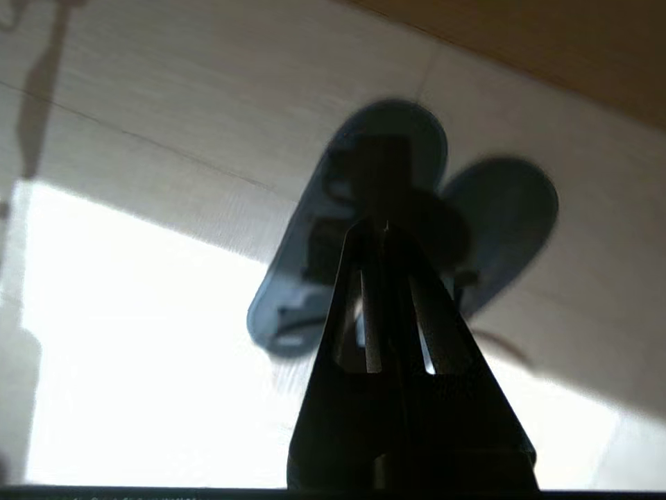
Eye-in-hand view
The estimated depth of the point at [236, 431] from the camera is four hundred forty-seven millimetres.
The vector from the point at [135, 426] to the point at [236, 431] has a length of one hundred one millimetres.
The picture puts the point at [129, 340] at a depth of four hundred forty-seven millimetres.
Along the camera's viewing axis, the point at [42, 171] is four hundred forty-four millimetres out.
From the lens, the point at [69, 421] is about four hundred fifty-one millimetres away.
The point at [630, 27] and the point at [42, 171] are five hundred ninety millimetres apart.
